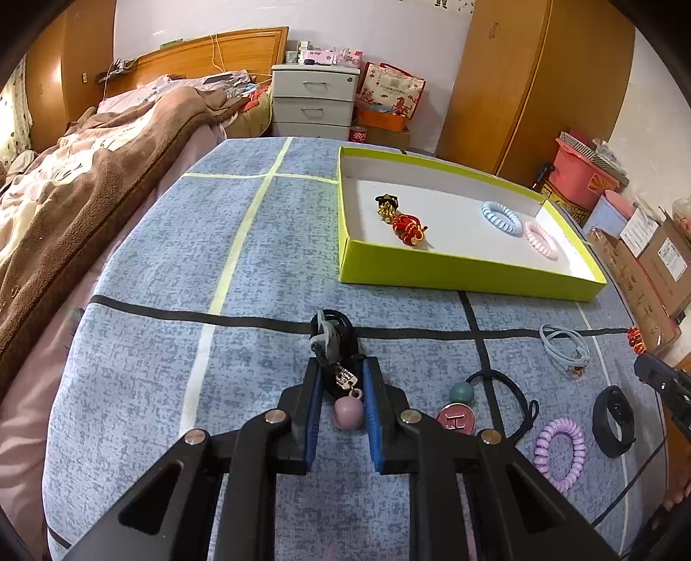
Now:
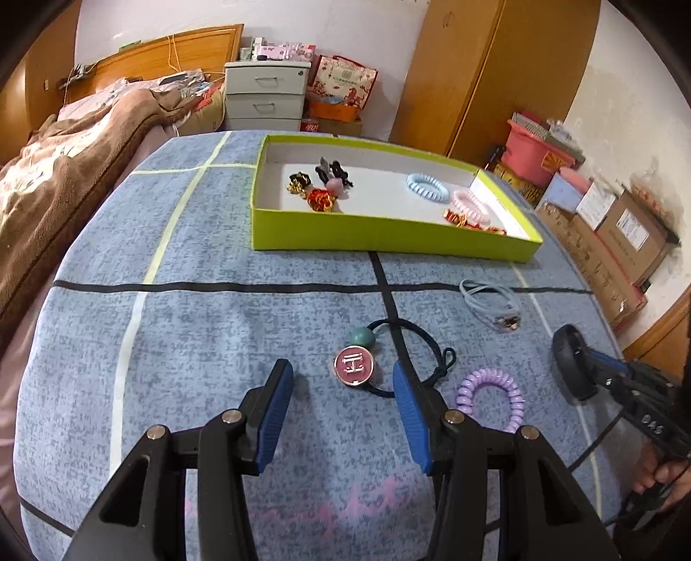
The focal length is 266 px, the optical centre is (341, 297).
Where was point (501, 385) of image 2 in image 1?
[569, 433]
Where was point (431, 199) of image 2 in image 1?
[507, 231]
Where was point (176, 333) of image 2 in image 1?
[256, 381]
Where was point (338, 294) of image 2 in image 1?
[436, 342]
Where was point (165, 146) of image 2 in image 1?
[220, 148]
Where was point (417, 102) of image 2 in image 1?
[465, 115]
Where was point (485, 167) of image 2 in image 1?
[533, 187]
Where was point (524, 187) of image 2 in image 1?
[571, 208]
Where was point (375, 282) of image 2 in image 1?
[467, 327]
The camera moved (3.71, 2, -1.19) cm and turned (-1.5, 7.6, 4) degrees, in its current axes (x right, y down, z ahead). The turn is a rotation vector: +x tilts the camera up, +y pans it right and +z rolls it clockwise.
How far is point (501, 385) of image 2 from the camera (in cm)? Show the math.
Same point in image 1: (569, 433)
Lens distortion: too large to triangulate
Depth ≈ 13.8 cm
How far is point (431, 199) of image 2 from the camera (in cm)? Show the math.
Same point in image 1: (507, 231)
Lens distortion: too large to triangulate
Depth ≈ 25.7 cm
